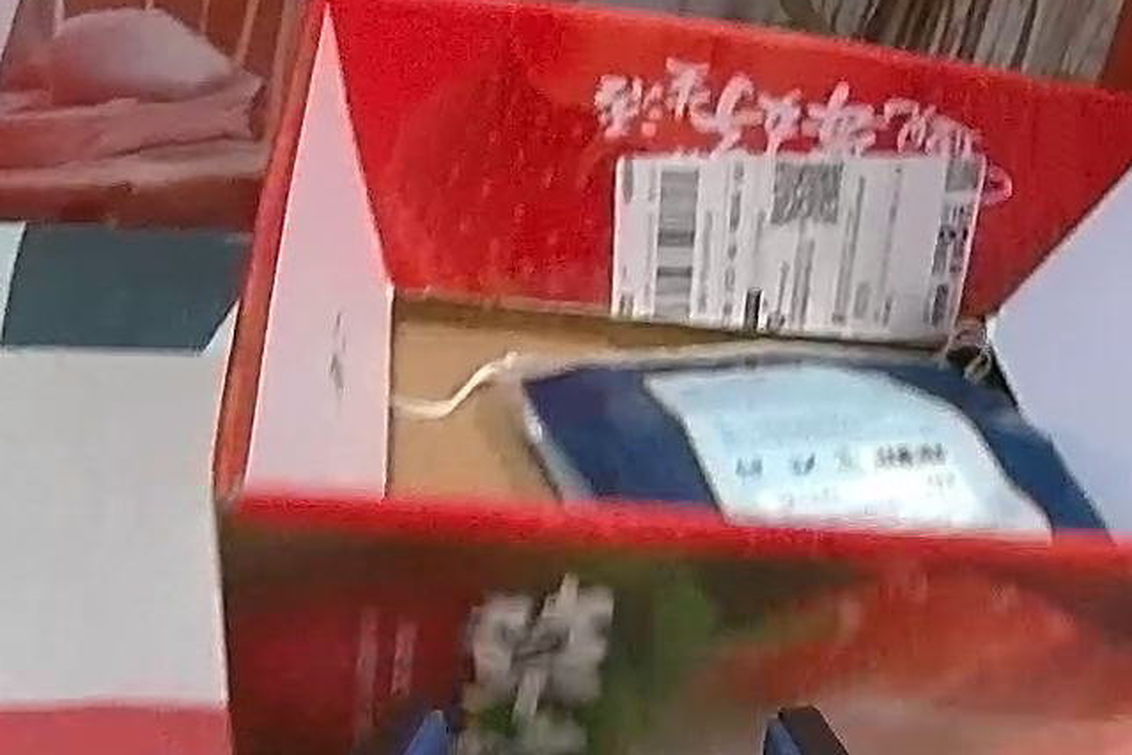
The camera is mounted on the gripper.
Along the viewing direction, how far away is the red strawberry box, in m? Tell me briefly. Relative to the camera, the red strawberry box sits at a depth of 0.405 metres.
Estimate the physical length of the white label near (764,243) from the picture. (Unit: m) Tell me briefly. Physically, the white label near (764,243) is about 0.123 metres in length.
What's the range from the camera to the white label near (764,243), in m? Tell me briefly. The white label near (764,243) has a depth from the camera of 0.436 metres.
